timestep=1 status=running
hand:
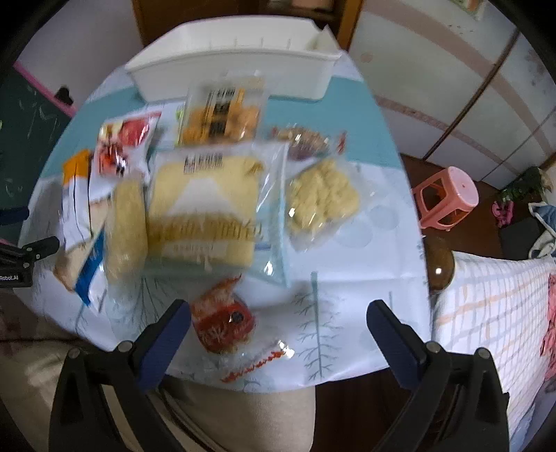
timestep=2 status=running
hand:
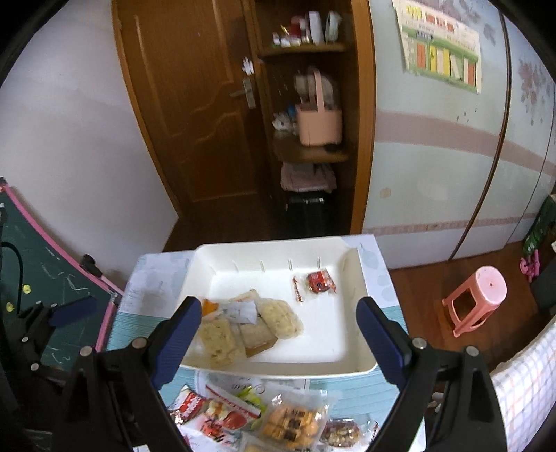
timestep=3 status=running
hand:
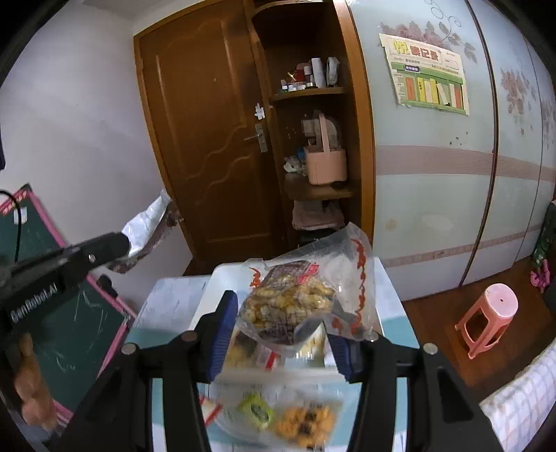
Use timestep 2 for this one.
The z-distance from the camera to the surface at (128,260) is 1.056 metres.
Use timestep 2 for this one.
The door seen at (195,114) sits 1.099 metres from the camera.
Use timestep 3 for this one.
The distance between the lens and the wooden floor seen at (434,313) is 0.953 metres.
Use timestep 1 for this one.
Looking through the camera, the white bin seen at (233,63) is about 0.183 metres away.
